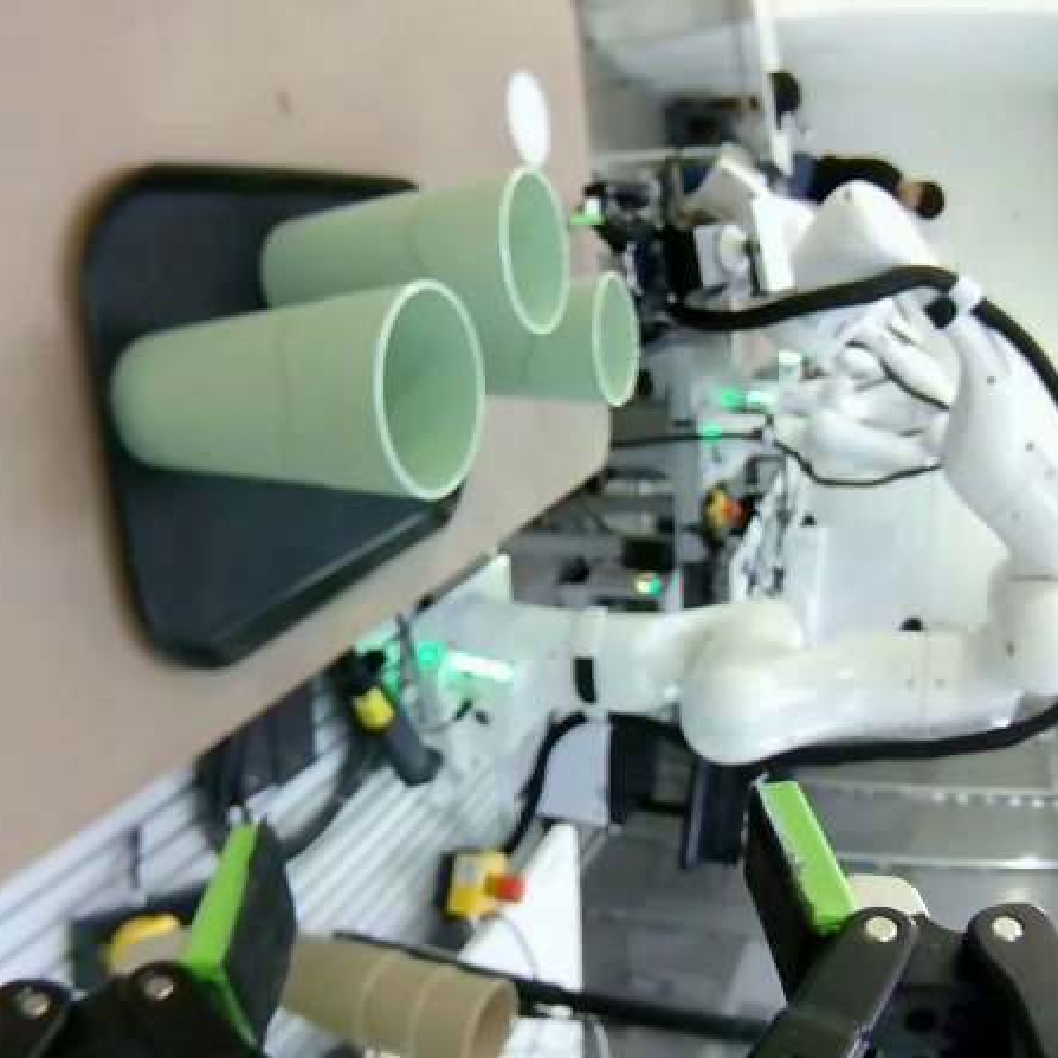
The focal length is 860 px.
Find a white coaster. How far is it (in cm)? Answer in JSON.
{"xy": [526, 112], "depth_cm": 79.2}
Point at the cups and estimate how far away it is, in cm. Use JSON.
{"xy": [304, 384], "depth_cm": 31.9}
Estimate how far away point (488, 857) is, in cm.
103.3
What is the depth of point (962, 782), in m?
3.942
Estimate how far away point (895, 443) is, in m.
2.021
